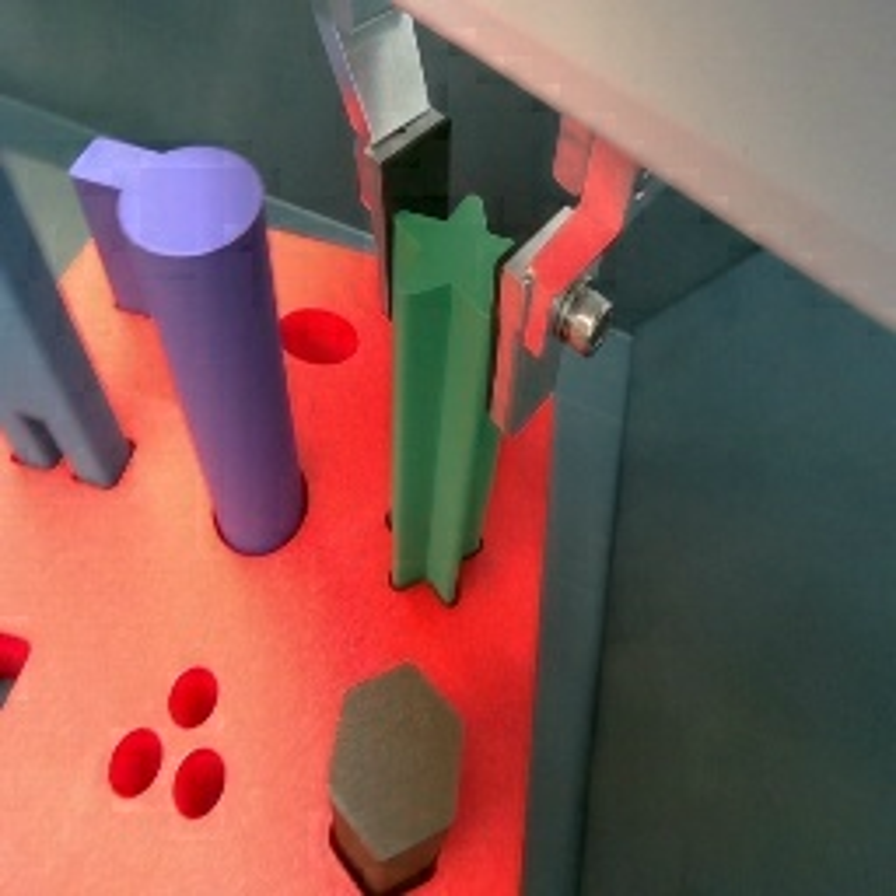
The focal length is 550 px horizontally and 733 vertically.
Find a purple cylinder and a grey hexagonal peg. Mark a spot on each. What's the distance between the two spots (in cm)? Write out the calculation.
Purple cylinder: at (218, 334), depth ~ 14.0 cm
Grey hexagonal peg: at (386, 761), depth ~ 12.9 cm
Gap in the image plane ~ 9.0 cm
Depth gap = 14.0 - 12.9 = 1.1 cm
Distance = sqrt(gap in the image plane**2 + depth gap**2) = sqrt(9.0**2 + 1.1**2) = 9.1 cm
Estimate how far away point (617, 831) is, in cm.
20.0
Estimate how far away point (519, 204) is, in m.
0.326
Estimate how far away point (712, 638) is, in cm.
21.1
